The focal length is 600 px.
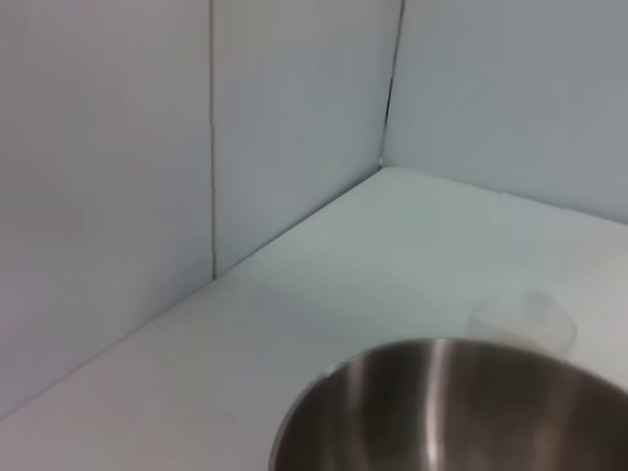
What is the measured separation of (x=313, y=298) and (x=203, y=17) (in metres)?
0.258

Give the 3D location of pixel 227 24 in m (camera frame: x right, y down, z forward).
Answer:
(-0.064, -0.171, 0.479)

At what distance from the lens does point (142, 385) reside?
1.459 ft

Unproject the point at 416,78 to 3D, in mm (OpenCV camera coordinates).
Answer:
(146, -214, 801)

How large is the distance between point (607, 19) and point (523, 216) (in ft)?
0.776

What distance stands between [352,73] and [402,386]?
0.440m

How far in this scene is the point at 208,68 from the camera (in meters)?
0.477

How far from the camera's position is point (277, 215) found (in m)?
0.646

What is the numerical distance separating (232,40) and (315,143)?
0.204m

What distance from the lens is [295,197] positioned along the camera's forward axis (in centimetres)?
67.0

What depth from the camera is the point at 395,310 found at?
0.540 metres

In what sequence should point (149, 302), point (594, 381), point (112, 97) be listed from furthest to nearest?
point (149, 302), point (112, 97), point (594, 381)

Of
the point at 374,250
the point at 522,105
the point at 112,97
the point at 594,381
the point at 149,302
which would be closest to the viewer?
the point at 594,381

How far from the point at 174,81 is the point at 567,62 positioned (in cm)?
48.8

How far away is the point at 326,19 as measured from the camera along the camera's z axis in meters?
0.612

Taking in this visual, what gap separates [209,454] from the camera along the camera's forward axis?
0.391 m

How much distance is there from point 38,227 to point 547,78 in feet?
1.971

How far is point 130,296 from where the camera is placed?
0.479 metres

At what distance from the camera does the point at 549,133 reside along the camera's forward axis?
749 millimetres

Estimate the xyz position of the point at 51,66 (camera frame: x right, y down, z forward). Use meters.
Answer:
(-0.152, -0.102, 0.359)

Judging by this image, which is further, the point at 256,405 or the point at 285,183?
the point at 285,183

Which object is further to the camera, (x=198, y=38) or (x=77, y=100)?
(x=198, y=38)

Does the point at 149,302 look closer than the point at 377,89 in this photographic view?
Yes
